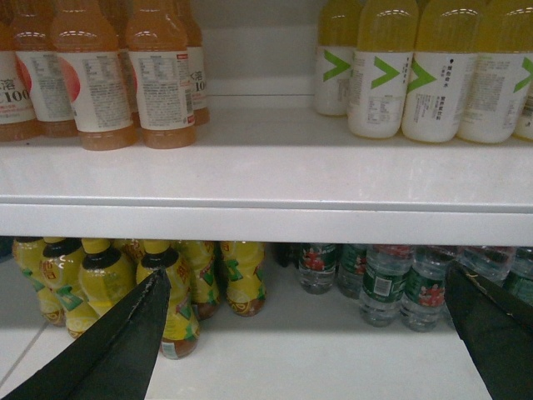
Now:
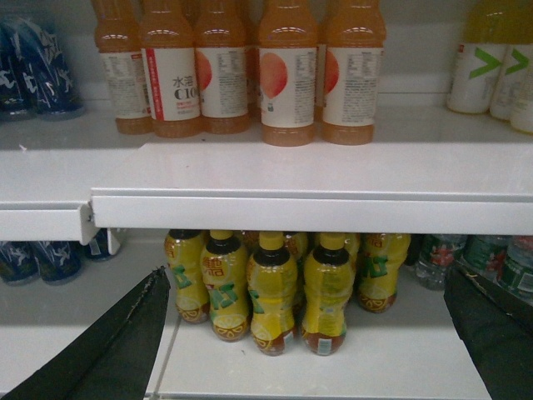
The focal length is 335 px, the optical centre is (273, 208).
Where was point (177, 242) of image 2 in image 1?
[20, 245]
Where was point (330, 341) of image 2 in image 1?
[172, 344]
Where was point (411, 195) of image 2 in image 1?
[154, 201]
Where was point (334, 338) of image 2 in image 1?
[178, 342]
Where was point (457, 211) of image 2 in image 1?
[199, 217]
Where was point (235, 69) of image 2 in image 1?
[55, 73]
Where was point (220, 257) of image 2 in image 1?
[51, 261]
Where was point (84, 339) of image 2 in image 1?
on the gripper
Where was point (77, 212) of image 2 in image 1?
out of view
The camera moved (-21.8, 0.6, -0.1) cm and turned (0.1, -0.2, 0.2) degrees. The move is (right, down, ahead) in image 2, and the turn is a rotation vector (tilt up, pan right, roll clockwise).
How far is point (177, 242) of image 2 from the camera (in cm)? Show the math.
Match in image 1: (20, 245)
Lens distortion: small
With the camera's turn undone = (20, 245) rotated by (-0.1, 0.2, -0.2) degrees = (22, 246)
Shift in x = 22 - 177 = -155 px
Pixels from centre = 22 - 273 = -251 px
Depth = (focal length × move right - pixels from centre × move ahead) / shift = (335 × (-21.8) - (-251) × (-0.1)) / (-155) = (-7303 - 25.1) / (-155) = -7328.1 / (-155) = 47.3 cm
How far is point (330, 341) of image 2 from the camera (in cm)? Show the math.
Match in image 1: (172, 344)
Lens distortion: small
With the camera's turn undone = (172, 344) rotated by (-0.1, 0.2, -0.2) degrees = (174, 345)
Shift in x = 174 - 330 = -156 px
Pixels from centre = 174 - 273 = -99 px
Depth = (focal length × move right - pixels from centre × move ahead) / shift = (335 × (-21.8) - (-99) × (-0.1)) / (-156) = (-7303 - 9.9) / (-156) = -7312.9 / (-156) = 46.9 cm
